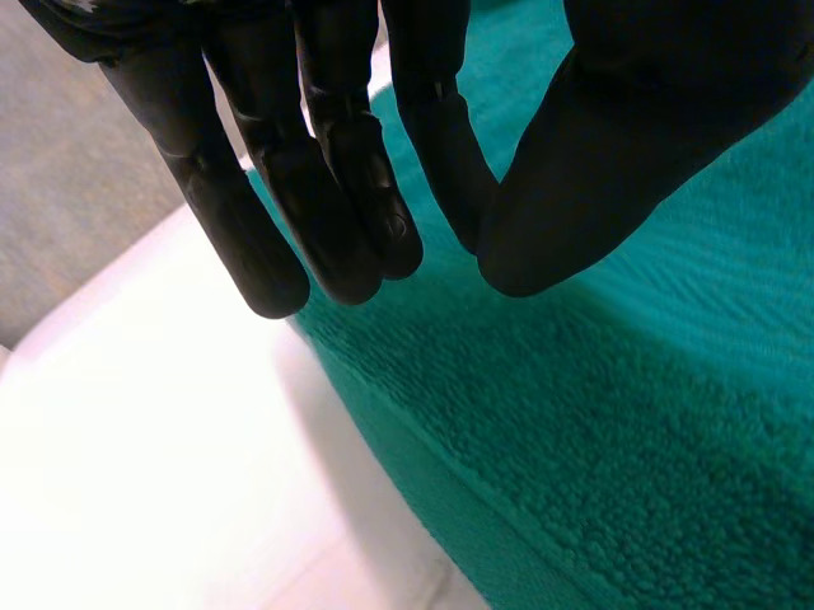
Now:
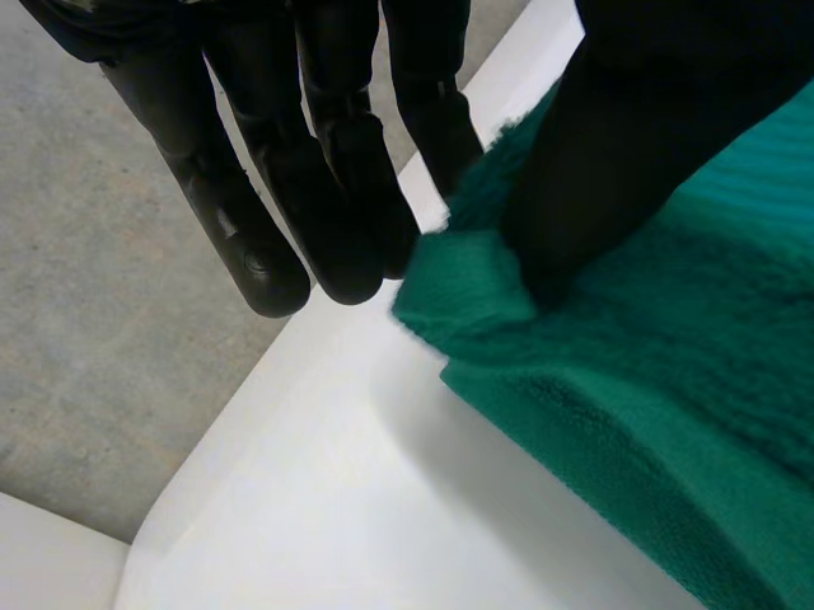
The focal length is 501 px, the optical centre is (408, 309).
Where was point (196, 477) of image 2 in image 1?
[88, 299]
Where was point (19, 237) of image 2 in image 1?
out of view
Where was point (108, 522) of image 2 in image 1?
out of view
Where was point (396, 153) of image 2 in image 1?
hidden
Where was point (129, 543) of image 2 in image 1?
[10, 350]
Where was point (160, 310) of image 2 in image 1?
[79, 150]
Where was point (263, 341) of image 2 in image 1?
[171, 204]
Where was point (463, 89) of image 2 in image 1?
hidden
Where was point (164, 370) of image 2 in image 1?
[72, 205]
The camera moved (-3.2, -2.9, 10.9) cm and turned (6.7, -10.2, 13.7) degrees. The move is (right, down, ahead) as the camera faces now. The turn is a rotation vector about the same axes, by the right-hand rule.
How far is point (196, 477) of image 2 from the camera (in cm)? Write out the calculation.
Same point in image 1: (88, 299)
Lens distortion: small
Corrected for the turn = (88, 299) rotated by (-6.7, 10.2, -13.7) degrees = (211, 416)
Disparity in y = 416 - 477 = -61 px
Pixels from centre = 416 - 309 = 107 px
Depth = (focal length * move down - pixels from centre * move ahead) / disparity = (501 * (-2.9) - 107 * 10.9) / (-61) = (-1452.9 - 1166.3) / (-61) = -2619.2 / (-61) = 42.9 cm
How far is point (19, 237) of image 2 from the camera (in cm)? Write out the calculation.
Same point in image 1: out of view, so can't triangulate
Depth ~ 43.0 cm
